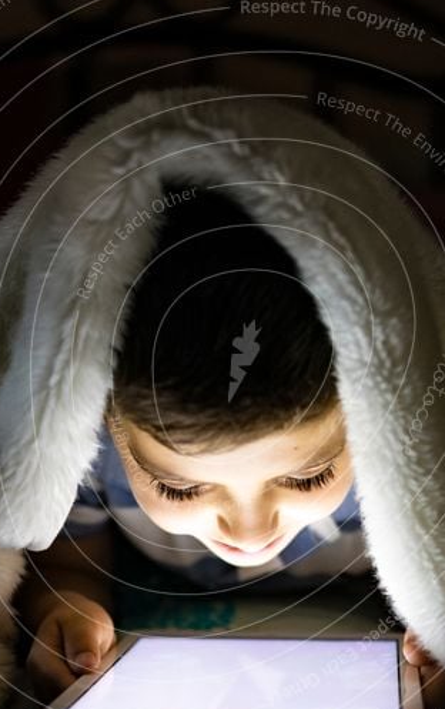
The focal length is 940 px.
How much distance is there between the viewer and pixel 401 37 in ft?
1.82

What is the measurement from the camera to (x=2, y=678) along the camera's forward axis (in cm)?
55

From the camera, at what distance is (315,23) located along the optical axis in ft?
1.83

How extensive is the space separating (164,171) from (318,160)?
0.08 metres

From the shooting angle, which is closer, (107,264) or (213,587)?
(107,264)

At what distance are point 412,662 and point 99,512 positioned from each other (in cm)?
21

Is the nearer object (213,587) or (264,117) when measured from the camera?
(264,117)

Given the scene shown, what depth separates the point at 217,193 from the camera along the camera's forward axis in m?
0.51

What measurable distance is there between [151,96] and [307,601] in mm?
320

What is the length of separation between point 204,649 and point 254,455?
14cm

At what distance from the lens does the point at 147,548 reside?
599mm

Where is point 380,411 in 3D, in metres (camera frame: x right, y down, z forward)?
(0.08, 0.03, 0.50)

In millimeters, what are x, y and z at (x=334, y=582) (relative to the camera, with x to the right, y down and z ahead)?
(71, 145, 590)

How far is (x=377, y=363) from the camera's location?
49cm

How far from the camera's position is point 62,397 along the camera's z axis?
0.51 metres

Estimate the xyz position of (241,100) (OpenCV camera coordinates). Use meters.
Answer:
(0.01, -0.14, 0.51)

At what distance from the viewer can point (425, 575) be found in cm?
51

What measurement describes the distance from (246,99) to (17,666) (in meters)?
0.35

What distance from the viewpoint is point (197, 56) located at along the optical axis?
557mm

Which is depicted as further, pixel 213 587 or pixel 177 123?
pixel 213 587

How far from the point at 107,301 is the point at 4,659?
0.74 ft
